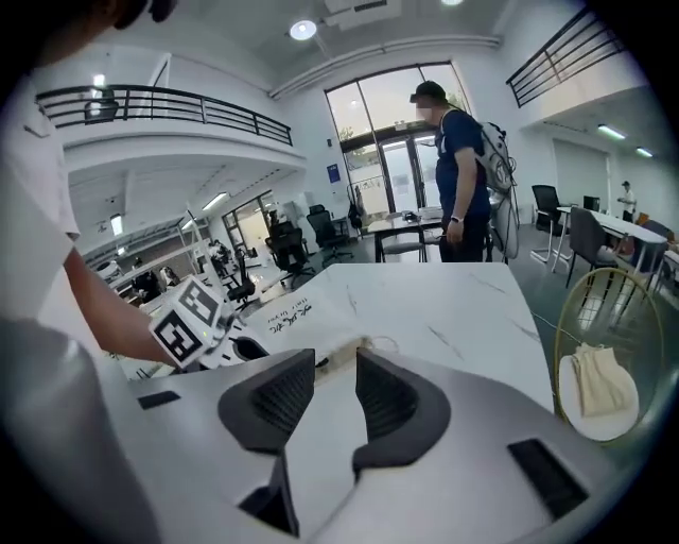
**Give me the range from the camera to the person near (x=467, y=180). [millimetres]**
598 mm

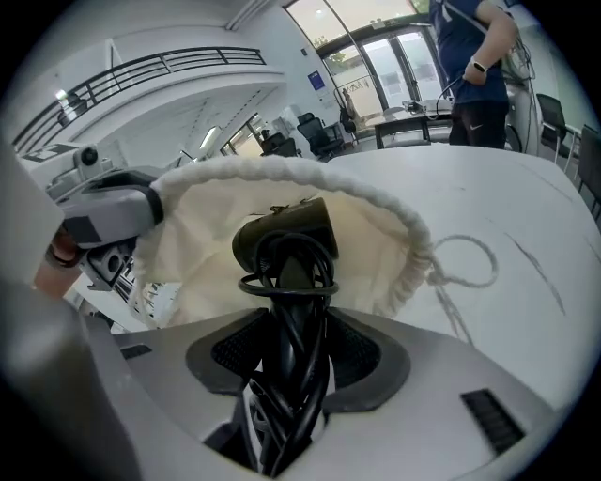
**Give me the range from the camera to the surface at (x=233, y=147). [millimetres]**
5062 mm

